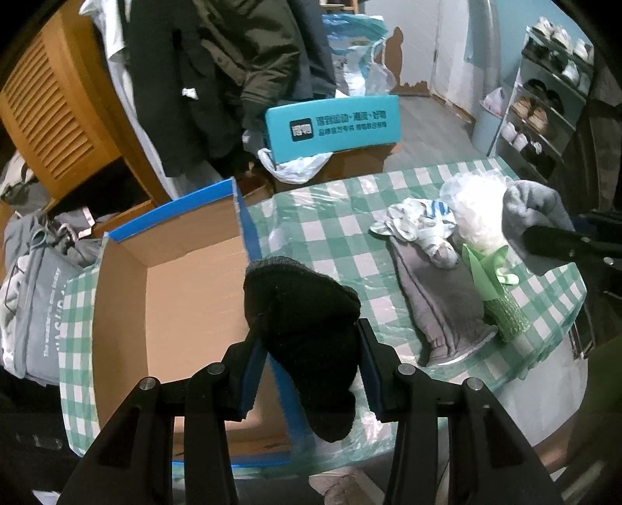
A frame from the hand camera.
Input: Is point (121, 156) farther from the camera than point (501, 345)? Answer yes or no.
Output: Yes.
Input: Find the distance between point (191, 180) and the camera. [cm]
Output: 68.4 cm.
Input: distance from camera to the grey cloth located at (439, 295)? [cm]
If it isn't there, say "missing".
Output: 25.3 cm.
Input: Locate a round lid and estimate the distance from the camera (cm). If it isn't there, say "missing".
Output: missing
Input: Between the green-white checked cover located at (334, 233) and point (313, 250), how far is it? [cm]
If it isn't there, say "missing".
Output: 4.6 cm.
